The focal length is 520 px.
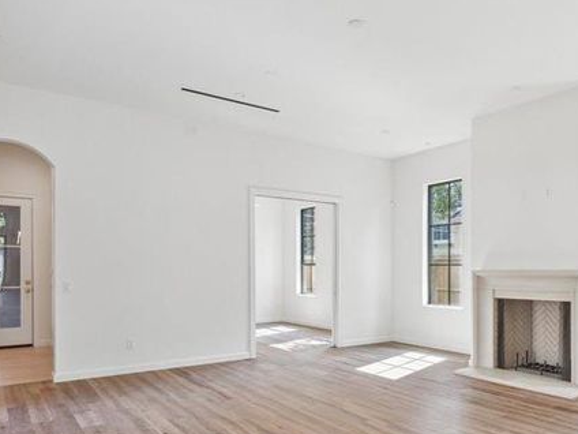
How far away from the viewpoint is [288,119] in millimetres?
6829

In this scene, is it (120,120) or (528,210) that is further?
(120,120)

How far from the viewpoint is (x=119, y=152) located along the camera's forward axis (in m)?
6.60

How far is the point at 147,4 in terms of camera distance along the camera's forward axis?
4.13 metres

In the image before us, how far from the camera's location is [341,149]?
325 inches

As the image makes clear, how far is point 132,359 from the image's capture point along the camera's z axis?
6.39 meters

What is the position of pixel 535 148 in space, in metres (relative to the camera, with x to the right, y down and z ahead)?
(2.76, -0.77, 5.48)

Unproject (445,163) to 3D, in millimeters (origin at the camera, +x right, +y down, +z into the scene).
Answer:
(2437, -814, 7768)

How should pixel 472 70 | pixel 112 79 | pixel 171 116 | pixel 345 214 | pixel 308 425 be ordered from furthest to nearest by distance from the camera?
pixel 345 214
pixel 171 116
pixel 112 79
pixel 472 70
pixel 308 425

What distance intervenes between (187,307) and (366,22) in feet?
13.7

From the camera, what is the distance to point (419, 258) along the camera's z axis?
804cm

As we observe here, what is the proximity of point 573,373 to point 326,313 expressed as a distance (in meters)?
5.81

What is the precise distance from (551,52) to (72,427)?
502 cm

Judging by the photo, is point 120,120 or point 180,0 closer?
point 180,0

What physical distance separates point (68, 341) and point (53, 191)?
1.63 meters

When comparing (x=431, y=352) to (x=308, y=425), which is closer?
(x=308, y=425)

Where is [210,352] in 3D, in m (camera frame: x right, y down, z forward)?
(-0.95, 1.78, 6.84)

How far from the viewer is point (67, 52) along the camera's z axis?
16.9 feet

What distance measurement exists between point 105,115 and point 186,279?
2089mm

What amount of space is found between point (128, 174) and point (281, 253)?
5.67 m

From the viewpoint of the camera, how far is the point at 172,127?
6929 mm

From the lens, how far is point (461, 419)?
12.9 ft

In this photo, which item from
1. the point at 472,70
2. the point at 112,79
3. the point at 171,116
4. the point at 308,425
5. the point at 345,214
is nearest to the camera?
the point at 308,425
